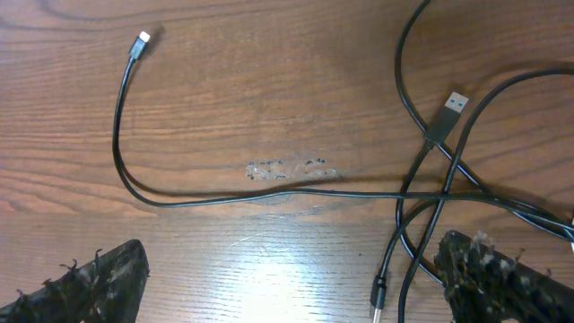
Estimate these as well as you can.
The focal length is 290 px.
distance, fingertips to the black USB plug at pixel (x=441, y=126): 19.2 cm.
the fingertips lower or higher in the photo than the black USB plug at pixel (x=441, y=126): Lower.
